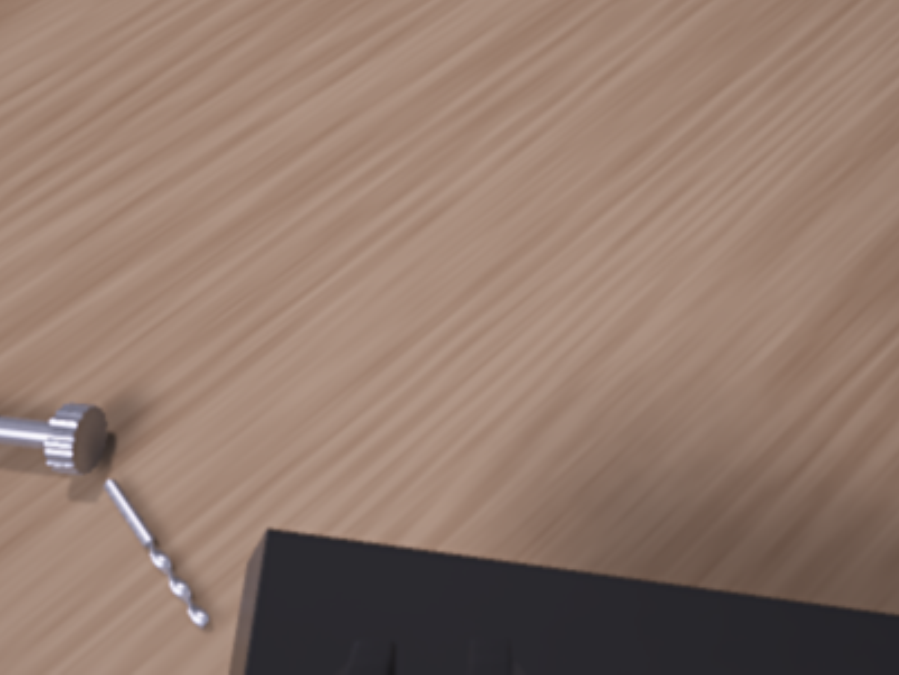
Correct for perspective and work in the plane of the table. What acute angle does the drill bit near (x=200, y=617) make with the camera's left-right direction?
50°
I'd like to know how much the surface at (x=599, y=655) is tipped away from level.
23°
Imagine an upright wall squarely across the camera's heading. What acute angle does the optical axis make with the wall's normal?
61°
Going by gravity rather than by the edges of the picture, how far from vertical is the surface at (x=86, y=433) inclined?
1°
